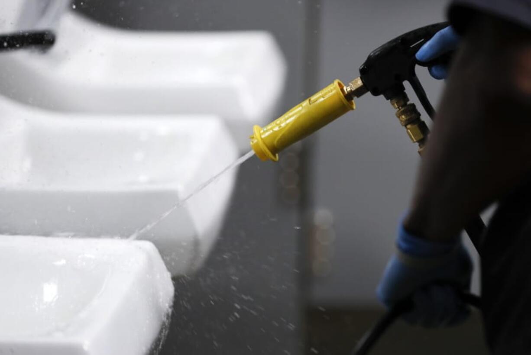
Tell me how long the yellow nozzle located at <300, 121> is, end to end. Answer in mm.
156 mm.
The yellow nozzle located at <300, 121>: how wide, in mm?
46 mm.
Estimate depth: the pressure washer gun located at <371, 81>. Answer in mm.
1573 mm.
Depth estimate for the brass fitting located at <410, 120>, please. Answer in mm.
1576 mm.
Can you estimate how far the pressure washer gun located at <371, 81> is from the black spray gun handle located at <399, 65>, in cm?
4.9 cm.
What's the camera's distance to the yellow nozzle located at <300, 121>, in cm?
156.6 cm.
